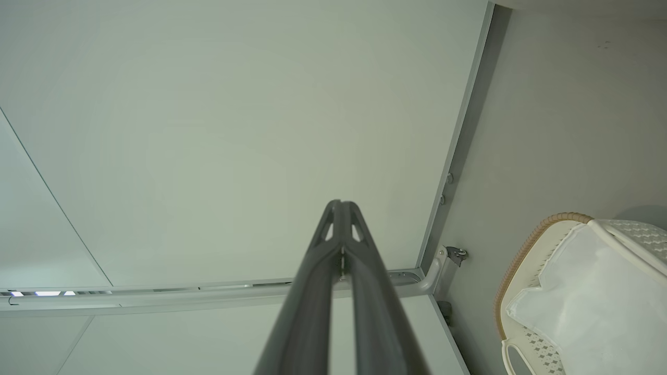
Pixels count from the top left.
closest to cam between the surface at (120,212) and the surface at (353,38)?

The surface at (353,38)

Estimate the true distance between the surface at (298,151) and the surface at (471,147).

~51.8 cm

In the actual world, the surface at (353,38) is how far from the surface at (120,212)?

~81.2 cm

